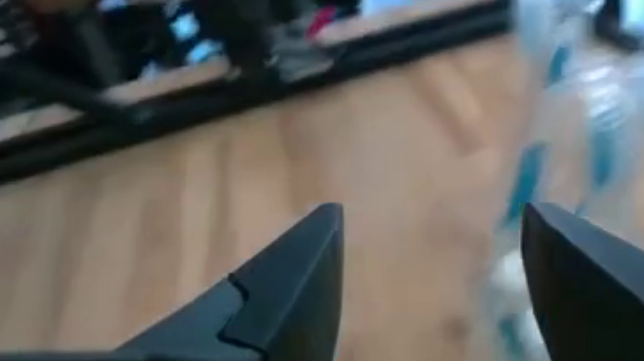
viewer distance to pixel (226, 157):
0.570m.
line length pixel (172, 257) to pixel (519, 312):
0.306m.
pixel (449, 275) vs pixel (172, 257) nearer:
Pixel (449, 275).
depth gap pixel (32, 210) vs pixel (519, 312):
0.347m.
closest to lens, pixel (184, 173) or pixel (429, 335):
Pixel (429, 335).
